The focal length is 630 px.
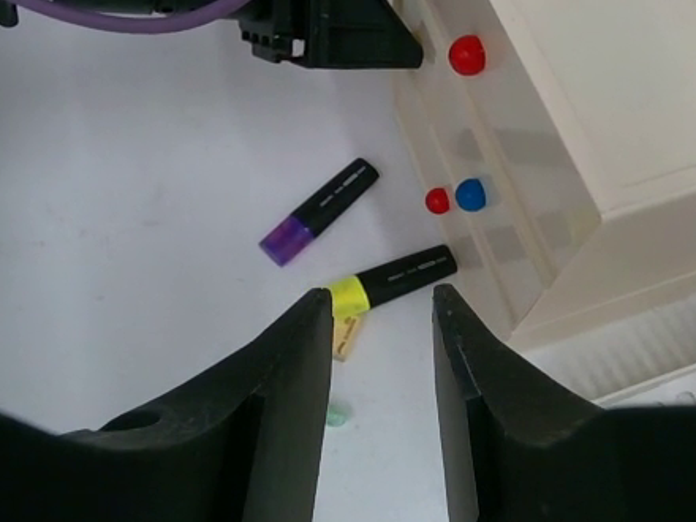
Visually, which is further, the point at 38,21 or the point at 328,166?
the point at 38,21

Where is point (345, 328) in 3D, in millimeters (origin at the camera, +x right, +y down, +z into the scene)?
(-1, 46, 438)

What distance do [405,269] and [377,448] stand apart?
12.1cm

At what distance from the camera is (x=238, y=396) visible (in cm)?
8.7

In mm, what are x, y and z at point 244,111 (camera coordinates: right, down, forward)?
(-85, -124, 520)

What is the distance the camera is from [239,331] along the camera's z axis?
45.3 centimetres

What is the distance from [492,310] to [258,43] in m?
0.215

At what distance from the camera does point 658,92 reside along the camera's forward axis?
0.230 metres

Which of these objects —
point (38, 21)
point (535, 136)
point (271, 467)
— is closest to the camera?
point (271, 467)

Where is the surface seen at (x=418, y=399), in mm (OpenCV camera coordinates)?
(48, 94, 430)

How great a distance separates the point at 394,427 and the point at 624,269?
0.197m

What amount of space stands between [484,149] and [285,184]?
21.6 centimetres

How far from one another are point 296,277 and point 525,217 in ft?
0.708

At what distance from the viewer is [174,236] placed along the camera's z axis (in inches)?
18.95

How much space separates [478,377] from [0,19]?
31.0 cm

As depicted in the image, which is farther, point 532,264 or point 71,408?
point 71,408

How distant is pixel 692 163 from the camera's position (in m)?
0.217

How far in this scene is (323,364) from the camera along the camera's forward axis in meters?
0.132

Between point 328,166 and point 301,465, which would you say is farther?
point 328,166

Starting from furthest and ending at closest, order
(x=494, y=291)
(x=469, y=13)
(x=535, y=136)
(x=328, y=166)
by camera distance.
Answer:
(x=328, y=166) → (x=494, y=291) → (x=469, y=13) → (x=535, y=136)

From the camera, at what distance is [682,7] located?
0.804ft

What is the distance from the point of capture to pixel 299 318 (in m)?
0.124

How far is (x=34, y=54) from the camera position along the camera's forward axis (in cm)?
55.2
